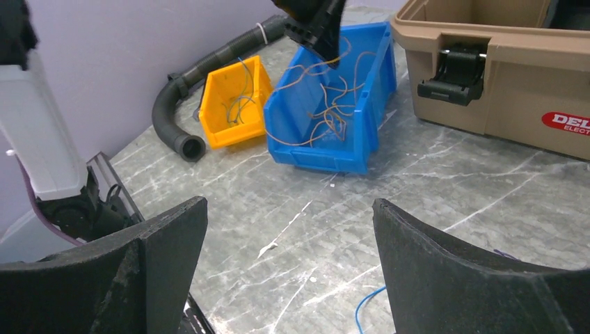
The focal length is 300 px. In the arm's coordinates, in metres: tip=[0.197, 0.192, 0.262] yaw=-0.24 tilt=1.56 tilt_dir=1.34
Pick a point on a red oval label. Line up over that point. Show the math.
Red oval label: at (566, 122)
Where the gripper would land: (371, 320)
Error right in the picture ~ 0.249 m
Error up in the picture ~ 0.167 m
Picture right, in the arm's axes = (cos(yaw), sin(yaw)) = (cos(-0.24), sin(-0.24)) = (0.971, -0.238)
Picture up, in the arm's axes = (-sin(yaw), cos(yaw)) = (0.238, 0.971)
Move = error right * picture right + error up * picture up = 0.249 * (0.971, -0.238) + 0.167 * (0.238, 0.971) = (0.282, 0.103) m
Target = tip + move = (0.197, 0.192) + (0.282, 0.103) = (0.479, 0.295) m
Length of the move = sqrt(0.282**2 + 0.103**2) = 0.300 m
Lined up before the move (within 0.02 m)? 0.300 >= 0.02, so no
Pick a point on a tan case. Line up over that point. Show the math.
Tan case: at (531, 108)
Where the gripper would land: (371, 320)
Error right in the picture ~ 0.223 m
Error up in the picture ~ 0.188 m
Picture right, in the arm's axes = (cos(yaw), sin(yaw)) = (cos(-0.24), sin(-0.24)) = (0.971, -0.238)
Picture up, in the arm's axes = (-sin(yaw), cos(yaw)) = (0.238, 0.971)
Move = error right * picture right + error up * picture up = 0.223 * (0.971, -0.238) + 0.188 * (0.238, 0.971) = (0.261, 0.129) m
Target = tip + move = (0.197, 0.192) + (0.261, 0.129) = (0.458, 0.321) m
Length of the move = sqrt(0.261**2 + 0.129**2) = 0.291 m
Lined up before the move (within 0.02 m)? 0.291 >= 0.02, so no
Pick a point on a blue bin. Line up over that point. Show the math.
Blue bin: at (332, 154)
Where the gripper would land: (371, 320)
Error right in the picture ~ -0.016 m
Error up in the picture ~ 0.203 m
Picture right, in the arm's axes = (cos(yaw), sin(yaw)) = (cos(-0.24), sin(-0.24)) = (0.971, -0.238)
Picture up, in the arm's axes = (-sin(yaw), cos(yaw)) = (0.238, 0.971)
Move = error right * picture right + error up * picture up = -0.016 * (0.971, -0.238) + 0.203 * (0.238, 0.971) = (0.033, 0.201) m
Target = tip + move = (0.197, 0.192) + (0.033, 0.201) = (0.230, 0.393) m
Length of the move = sqrt(0.033**2 + 0.201**2) = 0.204 m
Lined up before the move (within 0.02 m)? 0.204 >= 0.02, so no
